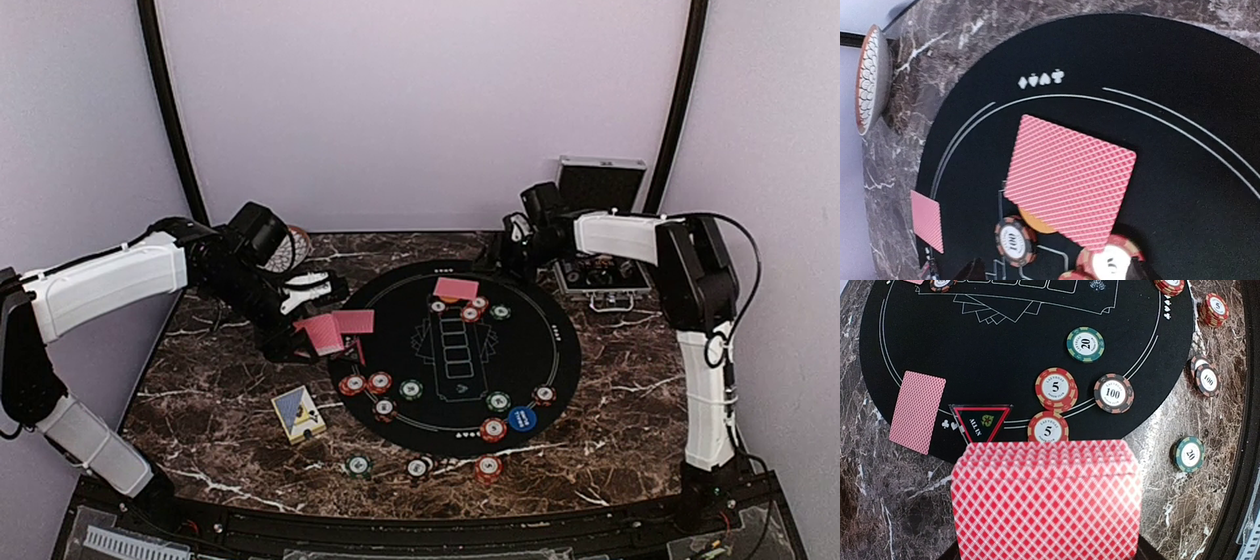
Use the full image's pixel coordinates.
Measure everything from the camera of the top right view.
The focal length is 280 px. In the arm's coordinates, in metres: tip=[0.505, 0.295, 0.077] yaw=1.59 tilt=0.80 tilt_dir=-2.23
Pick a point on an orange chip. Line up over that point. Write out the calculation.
Orange chip: at (1039, 223)
Spot straight below the gripper: (1130, 230)
Gap right in the picture ~ -0.065 m
Gap up in the picture ~ -0.006 m, after correcting for the viewing angle (in raw pixels, the point is above the landing spot)
Picture right, in the arm's axes = (cos(yaw), sin(yaw)) = (cos(1.59), sin(1.59)) = (-0.019, 1.000)
Picture up, in the arm's axes = (-sin(yaw), cos(yaw)) = (-1.000, -0.019)
Move = gap right * picture right + gap up * picture up = -0.065 * (-0.019, 1.000) + (-0.006) * (-1.000, -0.019) = (0.007, -0.065) m
Goal = tip + move = (0.505, 0.295) + (0.007, -0.065) = (0.512, 0.230) m
Distance to move = sqrt(0.007**2 + (-0.065)**2) = 0.065 m
Lined up before the move (within 0.02 m)? 0.065 >= 0.02, so no
